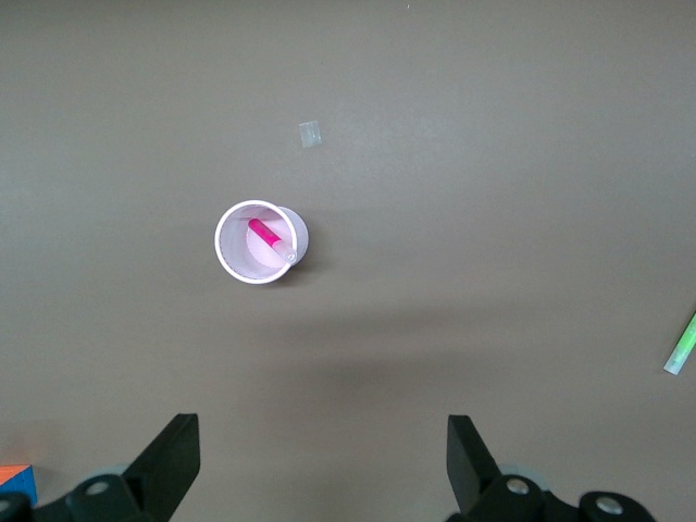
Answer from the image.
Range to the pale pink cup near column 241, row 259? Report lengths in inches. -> Somewhere near 20.1 inches.
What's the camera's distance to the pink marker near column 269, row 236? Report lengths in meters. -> Its depth is about 0.484 meters.
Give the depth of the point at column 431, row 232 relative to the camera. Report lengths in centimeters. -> The depth is 53.1 centimeters.
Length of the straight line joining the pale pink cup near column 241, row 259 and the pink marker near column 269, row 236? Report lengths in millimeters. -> About 53 millimeters.
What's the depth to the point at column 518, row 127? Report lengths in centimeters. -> Roughly 50.8 centimeters from the viewpoint.
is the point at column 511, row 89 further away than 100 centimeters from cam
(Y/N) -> N
